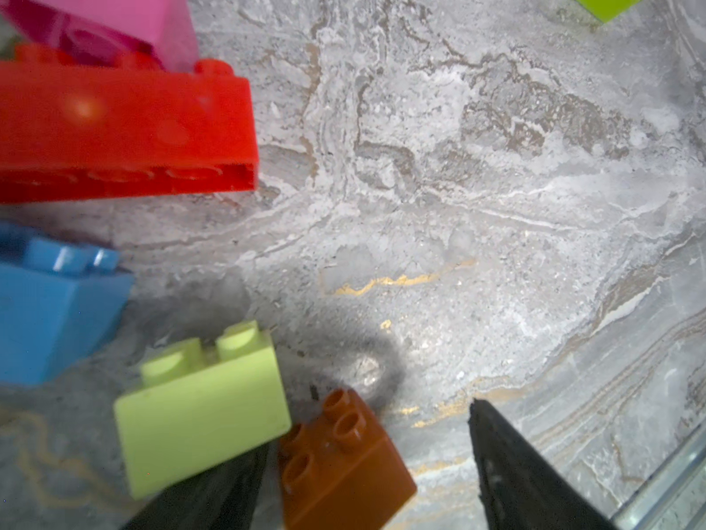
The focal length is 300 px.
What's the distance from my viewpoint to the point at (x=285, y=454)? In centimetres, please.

9.7 cm

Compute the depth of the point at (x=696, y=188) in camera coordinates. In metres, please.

0.181 m

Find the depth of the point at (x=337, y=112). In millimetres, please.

107 mm

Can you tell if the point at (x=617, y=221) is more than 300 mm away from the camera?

no

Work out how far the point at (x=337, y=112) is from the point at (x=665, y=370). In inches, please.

9.3 in

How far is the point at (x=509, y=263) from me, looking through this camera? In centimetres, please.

13.4 cm

